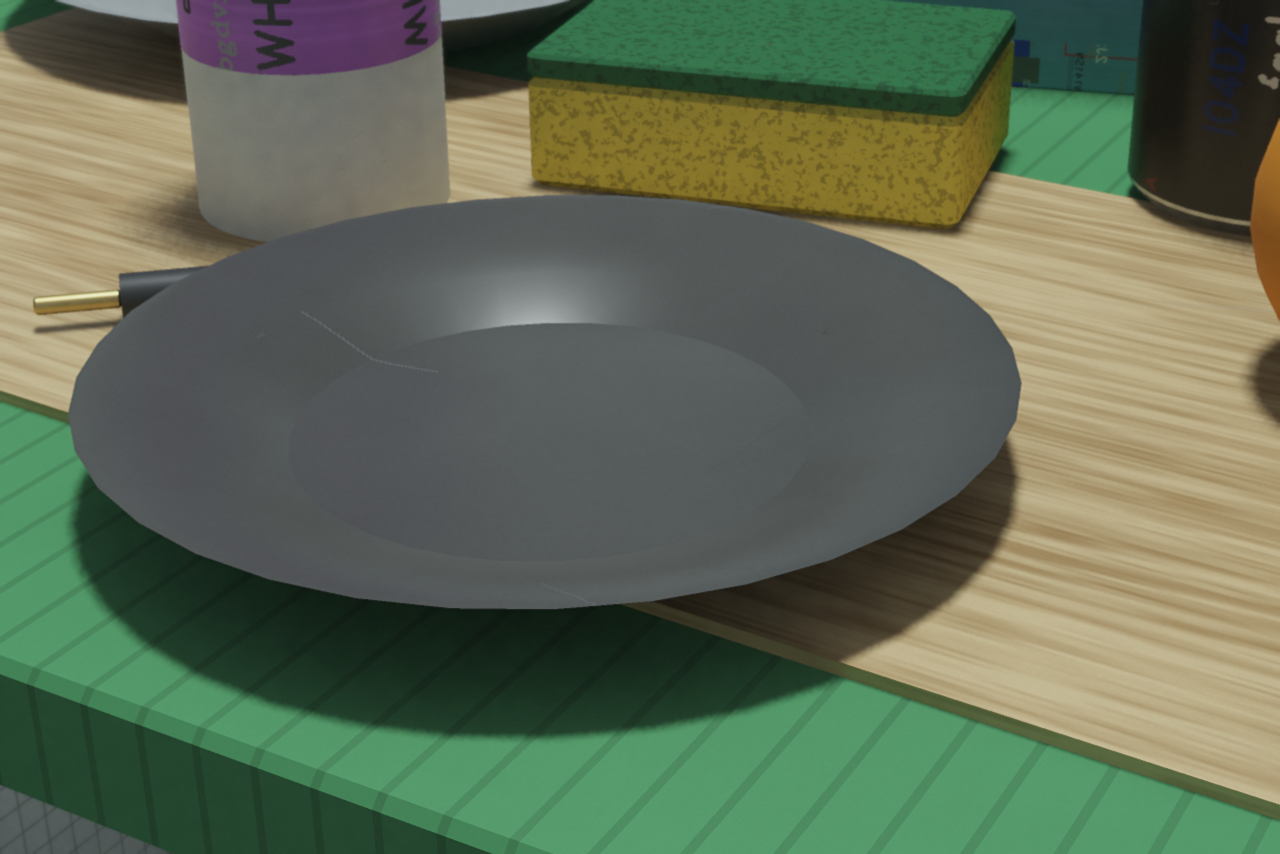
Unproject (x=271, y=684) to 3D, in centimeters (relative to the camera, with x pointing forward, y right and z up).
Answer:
(33.9, -5.8, -4.0)

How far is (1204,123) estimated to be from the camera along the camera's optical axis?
0.483m

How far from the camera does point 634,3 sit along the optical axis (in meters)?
0.548

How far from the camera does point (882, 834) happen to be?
0.304 m

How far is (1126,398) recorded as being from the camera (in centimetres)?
41.9

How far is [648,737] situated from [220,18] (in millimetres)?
224

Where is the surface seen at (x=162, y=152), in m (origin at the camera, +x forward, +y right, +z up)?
(0.552, -0.122, 0.070)

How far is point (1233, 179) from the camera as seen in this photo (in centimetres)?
48.4

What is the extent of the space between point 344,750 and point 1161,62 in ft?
0.874

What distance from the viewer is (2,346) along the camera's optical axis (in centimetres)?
44.8

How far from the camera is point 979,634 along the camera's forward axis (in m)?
0.345

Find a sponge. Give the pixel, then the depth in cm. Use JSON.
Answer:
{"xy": [776, 104], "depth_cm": 49.7}

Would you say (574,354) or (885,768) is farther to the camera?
(574,354)

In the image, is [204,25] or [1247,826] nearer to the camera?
[1247,826]

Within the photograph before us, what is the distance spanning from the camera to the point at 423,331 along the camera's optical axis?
439 mm

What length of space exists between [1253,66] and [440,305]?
18.4 centimetres

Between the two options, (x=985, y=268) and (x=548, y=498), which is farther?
(x=985, y=268)

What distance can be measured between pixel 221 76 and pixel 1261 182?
22.6cm
